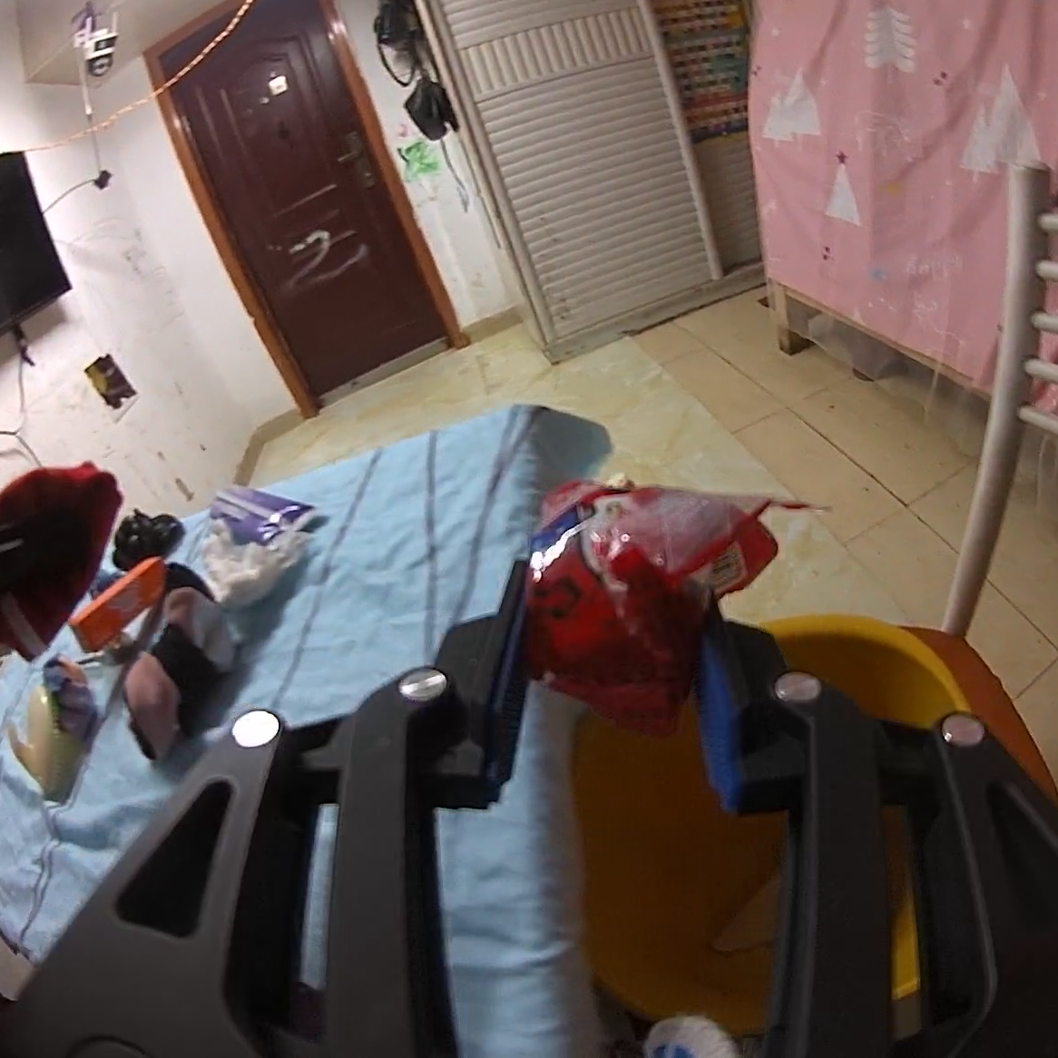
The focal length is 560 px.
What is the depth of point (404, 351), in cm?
255.4
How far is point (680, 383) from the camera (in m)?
1.781
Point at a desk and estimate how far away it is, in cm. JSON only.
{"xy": [380, 549], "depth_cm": 26.9}
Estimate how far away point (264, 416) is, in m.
2.417
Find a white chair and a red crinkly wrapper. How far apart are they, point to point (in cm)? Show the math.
White chair: at (1001, 393), depth ≈ 33.7 cm
Red crinkly wrapper: at (645, 596), depth ≈ 9.4 cm
Offset in the image plane ≈ 29.2 cm
Depth offset = 33.7 - 9.4 = 24.3 cm
Distance = √(offset in the image plane² + depth offset²) = √(29.2² + 24.3²) = 38.0 cm
